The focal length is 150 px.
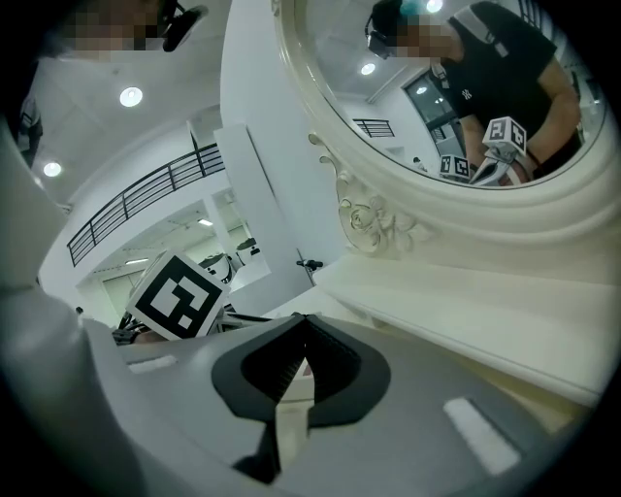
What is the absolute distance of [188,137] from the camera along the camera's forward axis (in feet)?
9.289

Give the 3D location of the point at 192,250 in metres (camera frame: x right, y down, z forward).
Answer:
(-3.316, 0.210, 3.548)

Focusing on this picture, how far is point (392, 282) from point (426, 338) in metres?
0.107

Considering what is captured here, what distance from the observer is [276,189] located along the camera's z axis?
912mm

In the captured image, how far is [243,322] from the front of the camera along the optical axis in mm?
141

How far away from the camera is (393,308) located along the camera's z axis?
0.522 feet

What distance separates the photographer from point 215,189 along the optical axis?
2806mm

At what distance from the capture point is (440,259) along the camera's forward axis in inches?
6.97

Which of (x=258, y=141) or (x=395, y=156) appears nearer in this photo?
(x=395, y=156)

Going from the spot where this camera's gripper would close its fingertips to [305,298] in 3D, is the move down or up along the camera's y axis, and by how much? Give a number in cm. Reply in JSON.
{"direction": "down", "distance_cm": 12.4}

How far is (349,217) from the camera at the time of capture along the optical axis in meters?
0.326

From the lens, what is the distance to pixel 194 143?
2.869 meters

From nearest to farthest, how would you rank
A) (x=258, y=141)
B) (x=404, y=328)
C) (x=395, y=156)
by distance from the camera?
(x=404, y=328), (x=395, y=156), (x=258, y=141)

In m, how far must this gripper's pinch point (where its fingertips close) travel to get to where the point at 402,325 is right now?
0.120

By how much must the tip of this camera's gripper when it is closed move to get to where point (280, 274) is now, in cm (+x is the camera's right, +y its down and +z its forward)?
(-19.4, 16.6, 92.1)

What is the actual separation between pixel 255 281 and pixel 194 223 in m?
3.934

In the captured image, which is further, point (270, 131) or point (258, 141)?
point (258, 141)

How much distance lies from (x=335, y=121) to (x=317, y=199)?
27.0cm

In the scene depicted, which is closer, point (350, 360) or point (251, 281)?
point (350, 360)

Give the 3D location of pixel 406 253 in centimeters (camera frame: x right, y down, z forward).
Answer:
(17.3, 1.8, 23.4)

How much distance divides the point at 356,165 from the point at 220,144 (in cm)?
111.0

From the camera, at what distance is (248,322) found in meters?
0.147

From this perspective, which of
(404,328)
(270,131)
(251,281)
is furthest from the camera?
(251,281)

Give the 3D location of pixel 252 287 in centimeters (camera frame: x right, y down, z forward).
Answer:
(-39.7, 31.3, 97.7)

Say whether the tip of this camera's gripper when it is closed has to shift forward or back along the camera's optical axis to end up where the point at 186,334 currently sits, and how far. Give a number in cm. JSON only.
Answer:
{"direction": "back", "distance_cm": 2.2}

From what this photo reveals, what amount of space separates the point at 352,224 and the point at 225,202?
4.113m

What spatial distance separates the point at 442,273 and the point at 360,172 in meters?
0.206
